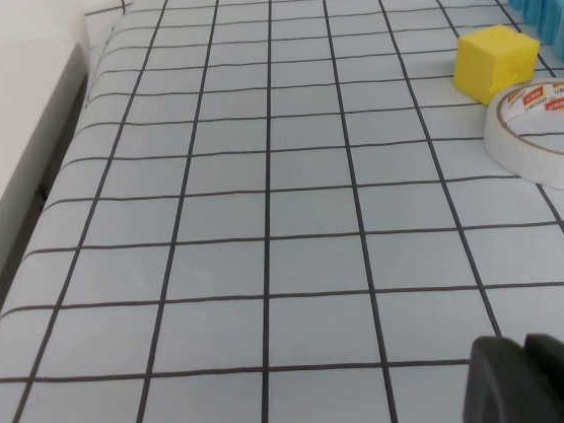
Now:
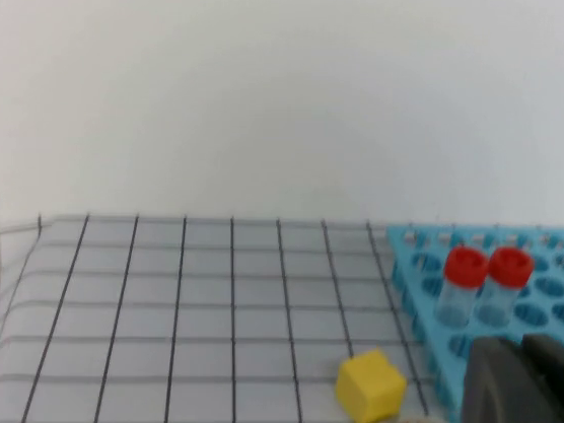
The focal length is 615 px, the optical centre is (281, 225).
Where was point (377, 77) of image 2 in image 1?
out of view
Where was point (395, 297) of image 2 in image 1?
[515, 16]
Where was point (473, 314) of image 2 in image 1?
out of view
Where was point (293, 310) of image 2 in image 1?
[397, 33]
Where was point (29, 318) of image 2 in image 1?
[121, 58]
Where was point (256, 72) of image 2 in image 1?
out of view
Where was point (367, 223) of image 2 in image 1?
out of view
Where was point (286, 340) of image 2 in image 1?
[392, 53]
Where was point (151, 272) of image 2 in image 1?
[239, 21]
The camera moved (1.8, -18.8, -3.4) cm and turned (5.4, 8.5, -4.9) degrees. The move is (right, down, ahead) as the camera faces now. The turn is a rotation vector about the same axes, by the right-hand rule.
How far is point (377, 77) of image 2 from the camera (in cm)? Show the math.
Same point in image 1: out of view, so can't triangulate
Estimated depth ≈ 59.9 cm
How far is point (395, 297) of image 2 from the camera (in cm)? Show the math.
Same point in image 1: (515, 16)
Lens distortion: small
Corrected for the turn = (515, 16) rotated by (-5.4, -8.5, 4.9) degrees = (424, 102)
Shift in y = 102 − 297 = -195 px
Pixels from centre = 102 − 225 = -123 px
Depth = (focal length × move down − pixels from centre × move ahead) / shift = (615 × (-18.8) − (-123) × (-3.4)) / (-195) = (-11562 − 418.2) / (-195) = -11980.2 / (-195) = 61.4 cm
